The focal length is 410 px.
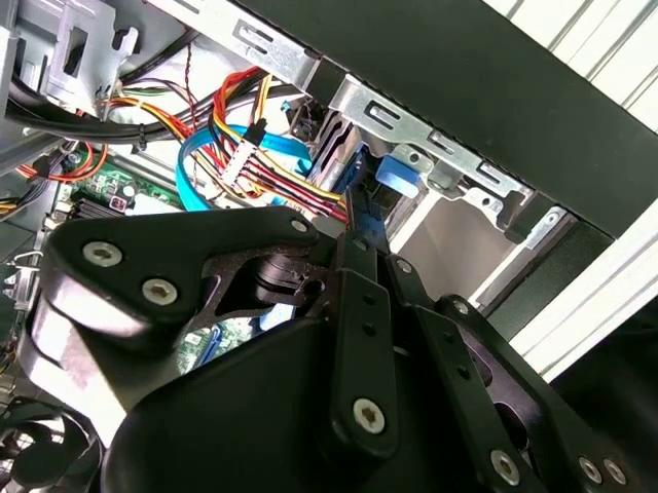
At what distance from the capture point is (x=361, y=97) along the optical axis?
132mm

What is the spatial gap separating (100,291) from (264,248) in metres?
0.043

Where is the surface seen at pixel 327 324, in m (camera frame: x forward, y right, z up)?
(0.090, 0.000, -0.018)

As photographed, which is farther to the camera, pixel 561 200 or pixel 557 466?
pixel 561 200

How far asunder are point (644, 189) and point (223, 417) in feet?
0.533

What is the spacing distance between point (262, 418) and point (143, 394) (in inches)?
0.80

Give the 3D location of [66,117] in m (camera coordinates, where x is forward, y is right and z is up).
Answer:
(0.211, -0.137, 0.067)

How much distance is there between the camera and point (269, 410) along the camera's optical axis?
0.066 m

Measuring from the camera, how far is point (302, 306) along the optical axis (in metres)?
0.116

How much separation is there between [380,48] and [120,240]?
9.2 centimetres

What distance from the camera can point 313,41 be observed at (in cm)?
12.0

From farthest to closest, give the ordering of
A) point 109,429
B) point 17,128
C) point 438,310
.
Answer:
point 17,128 > point 438,310 > point 109,429

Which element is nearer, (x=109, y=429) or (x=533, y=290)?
(x=109, y=429)

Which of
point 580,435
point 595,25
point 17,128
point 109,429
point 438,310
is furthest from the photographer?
point 595,25

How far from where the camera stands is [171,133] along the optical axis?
246mm

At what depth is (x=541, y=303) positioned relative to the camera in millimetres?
170

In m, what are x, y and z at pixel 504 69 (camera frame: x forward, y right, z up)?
(0.125, 0.055, 0.054)

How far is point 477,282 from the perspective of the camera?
179 mm

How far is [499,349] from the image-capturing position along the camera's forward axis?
110 mm

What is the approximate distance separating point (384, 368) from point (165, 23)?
0.276 metres

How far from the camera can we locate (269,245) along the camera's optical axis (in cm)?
10.3

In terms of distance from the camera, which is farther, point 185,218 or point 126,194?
point 126,194
